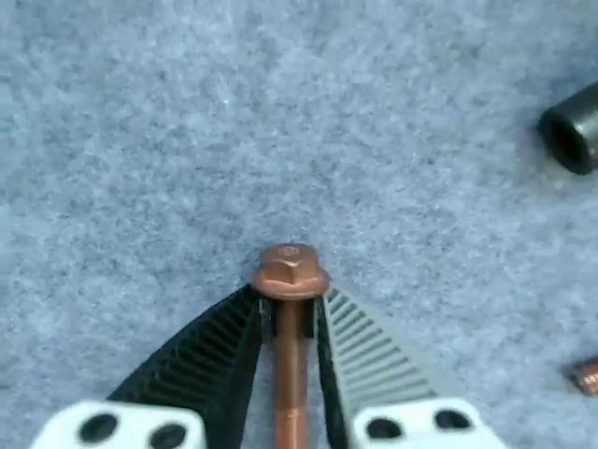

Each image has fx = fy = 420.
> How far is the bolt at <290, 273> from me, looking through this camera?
11.0 cm
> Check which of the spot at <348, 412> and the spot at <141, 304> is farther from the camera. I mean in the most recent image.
the spot at <141, 304>
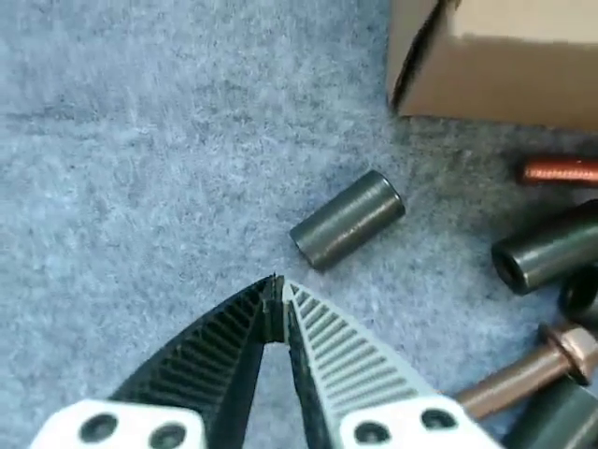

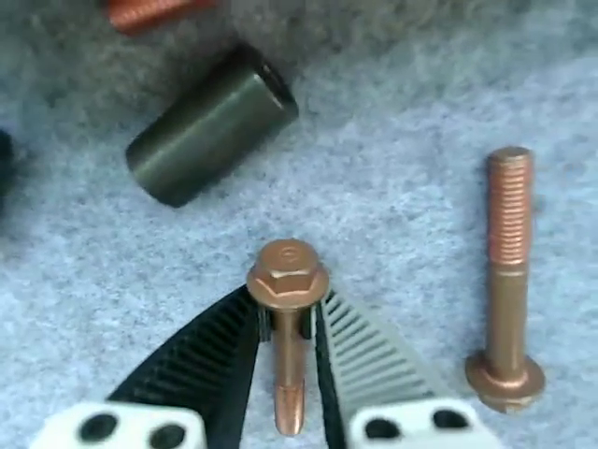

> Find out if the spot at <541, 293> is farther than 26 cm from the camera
nope
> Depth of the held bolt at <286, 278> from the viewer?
10.1 cm
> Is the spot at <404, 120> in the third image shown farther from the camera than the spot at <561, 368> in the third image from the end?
nope
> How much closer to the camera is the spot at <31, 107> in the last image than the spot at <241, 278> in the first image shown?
3.1 cm
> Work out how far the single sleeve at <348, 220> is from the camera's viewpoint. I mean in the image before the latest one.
12.5 cm
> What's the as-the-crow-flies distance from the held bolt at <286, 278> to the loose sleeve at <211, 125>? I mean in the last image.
4.0 cm
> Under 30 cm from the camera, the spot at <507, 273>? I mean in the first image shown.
yep
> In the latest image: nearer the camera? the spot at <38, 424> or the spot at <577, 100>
the spot at <577, 100>
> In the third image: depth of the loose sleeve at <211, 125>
8.0 cm
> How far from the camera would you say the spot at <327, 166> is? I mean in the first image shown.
11.6 cm
